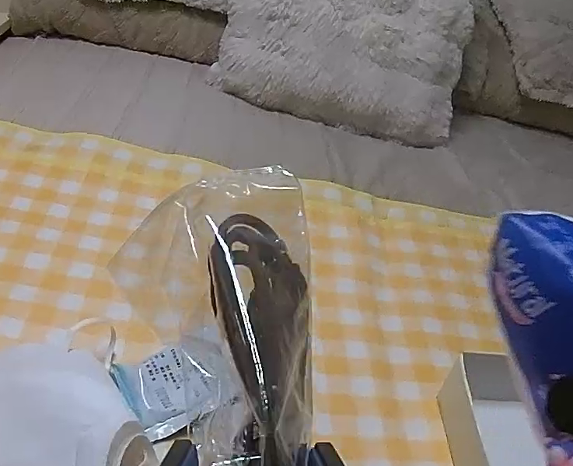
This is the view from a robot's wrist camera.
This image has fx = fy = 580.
The small packet at 170,383 closer than 200 mm to the lens?
A: No B: Yes

A: No

the depth at the fluffy pillow at 349,1?
A: 415 mm B: 765 mm

B: 765 mm

Which is more close to camera, the surface at 241,391 or the white cup-shaped mask at 38,414?
A: the surface at 241,391 B: the white cup-shaped mask at 38,414

A: the surface at 241,391

Check: the surface at 481,306 nearer than 310 mm to camera?
A: No B: Yes

A: No

